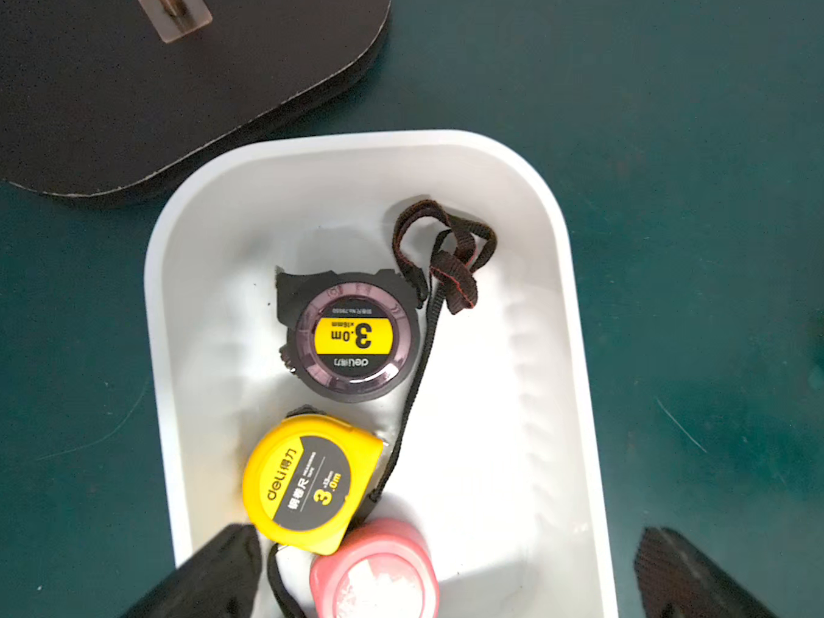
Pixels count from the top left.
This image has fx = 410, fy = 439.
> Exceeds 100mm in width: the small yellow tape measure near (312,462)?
no
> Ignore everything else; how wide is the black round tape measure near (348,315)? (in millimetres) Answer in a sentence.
From the image, the width of the black round tape measure near (348,315) is estimated at 58mm.
